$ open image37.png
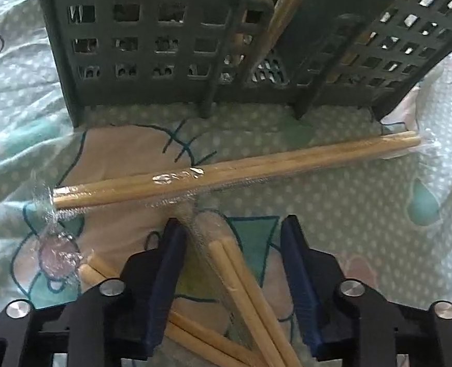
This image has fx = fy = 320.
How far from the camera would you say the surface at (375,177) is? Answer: 15.4 centimetres
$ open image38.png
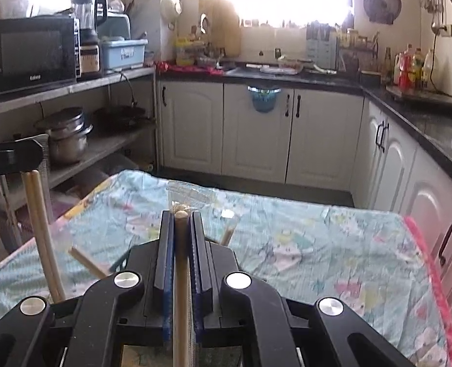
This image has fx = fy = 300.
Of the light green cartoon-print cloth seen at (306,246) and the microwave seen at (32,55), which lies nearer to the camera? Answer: the light green cartoon-print cloth
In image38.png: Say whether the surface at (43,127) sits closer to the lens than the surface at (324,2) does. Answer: yes
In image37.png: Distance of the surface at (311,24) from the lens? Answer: 11.4 centimetres
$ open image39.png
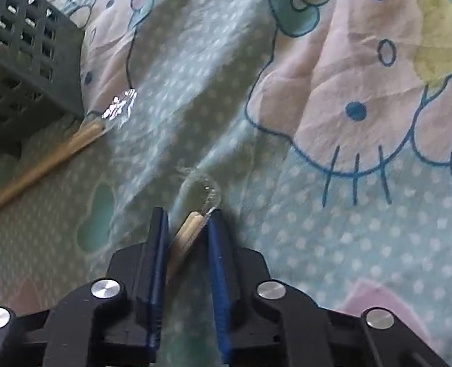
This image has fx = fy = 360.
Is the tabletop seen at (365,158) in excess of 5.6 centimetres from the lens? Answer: yes
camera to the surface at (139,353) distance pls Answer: 6.9 centimetres
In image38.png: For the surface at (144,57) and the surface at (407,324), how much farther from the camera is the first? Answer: 136.6 centimetres
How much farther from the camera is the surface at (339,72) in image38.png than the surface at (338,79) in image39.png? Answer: 172.1 centimetres
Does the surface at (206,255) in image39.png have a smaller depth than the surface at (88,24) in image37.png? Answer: no
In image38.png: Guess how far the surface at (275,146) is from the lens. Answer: 177.1 centimetres
